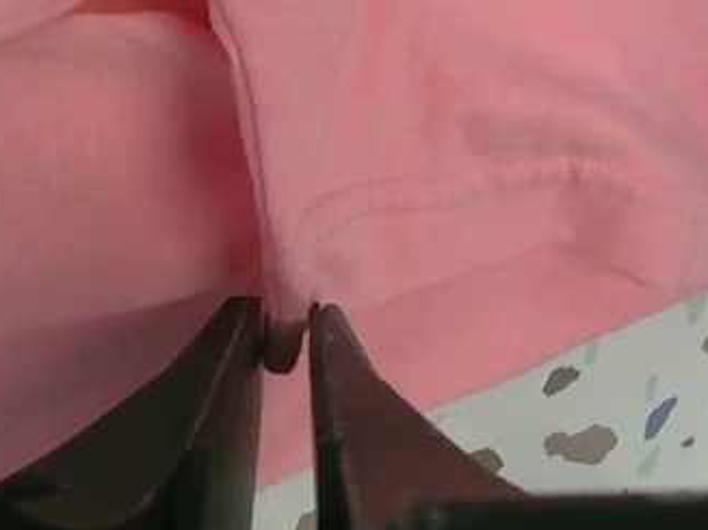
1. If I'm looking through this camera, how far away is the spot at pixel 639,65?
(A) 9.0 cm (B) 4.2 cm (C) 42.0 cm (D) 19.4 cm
(D) 19.4 cm
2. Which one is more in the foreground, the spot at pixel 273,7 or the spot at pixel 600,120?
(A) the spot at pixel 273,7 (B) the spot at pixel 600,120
(A) the spot at pixel 273,7
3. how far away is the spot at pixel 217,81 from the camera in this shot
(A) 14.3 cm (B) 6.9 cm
(A) 14.3 cm
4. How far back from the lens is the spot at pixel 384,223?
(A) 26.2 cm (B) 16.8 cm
(B) 16.8 cm
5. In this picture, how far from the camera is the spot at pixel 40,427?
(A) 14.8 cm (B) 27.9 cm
(A) 14.8 cm
